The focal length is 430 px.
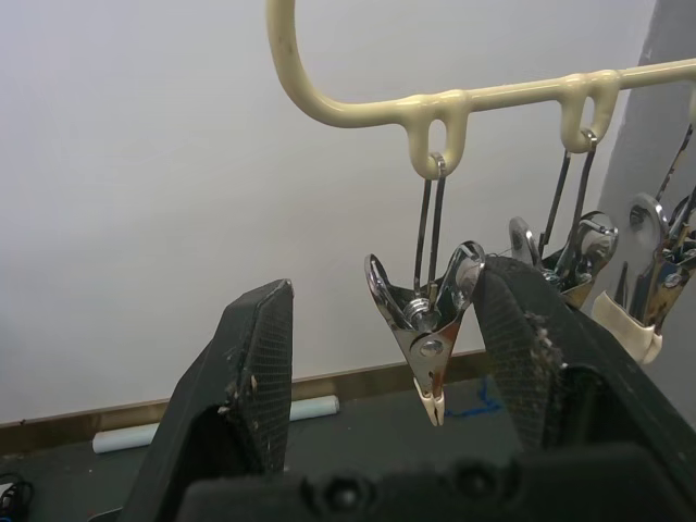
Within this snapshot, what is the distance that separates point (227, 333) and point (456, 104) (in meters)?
0.123

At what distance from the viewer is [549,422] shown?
0.229 ft

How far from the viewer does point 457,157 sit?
0.546 feet

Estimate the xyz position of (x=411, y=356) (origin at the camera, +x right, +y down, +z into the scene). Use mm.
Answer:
(21, 30, 137)

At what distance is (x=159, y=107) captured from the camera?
22.58 inches

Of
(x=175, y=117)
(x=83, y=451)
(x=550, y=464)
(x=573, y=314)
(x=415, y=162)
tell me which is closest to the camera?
(x=550, y=464)

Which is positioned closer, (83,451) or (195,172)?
(195,172)

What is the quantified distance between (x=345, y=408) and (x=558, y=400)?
0.929m

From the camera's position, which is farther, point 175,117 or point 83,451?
point 83,451

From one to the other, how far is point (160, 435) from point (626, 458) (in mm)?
61

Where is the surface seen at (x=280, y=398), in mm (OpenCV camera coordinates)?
(-13, 27, 85)

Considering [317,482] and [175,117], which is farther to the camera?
[175,117]

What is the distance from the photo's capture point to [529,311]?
75 millimetres

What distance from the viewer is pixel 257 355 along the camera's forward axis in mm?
74

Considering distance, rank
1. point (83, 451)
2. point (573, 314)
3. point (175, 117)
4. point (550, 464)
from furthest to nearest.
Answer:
point (83, 451), point (175, 117), point (573, 314), point (550, 464)

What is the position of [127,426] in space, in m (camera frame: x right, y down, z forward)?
(-0.454, 0.343, 0.890)

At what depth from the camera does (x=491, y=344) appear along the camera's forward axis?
98 mm

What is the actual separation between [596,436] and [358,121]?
119 mm

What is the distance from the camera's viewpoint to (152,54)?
0.540 meters

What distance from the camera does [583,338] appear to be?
0.069 metres

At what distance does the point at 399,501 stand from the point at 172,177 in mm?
646

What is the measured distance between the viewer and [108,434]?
88.1cm

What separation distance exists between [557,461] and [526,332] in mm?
25
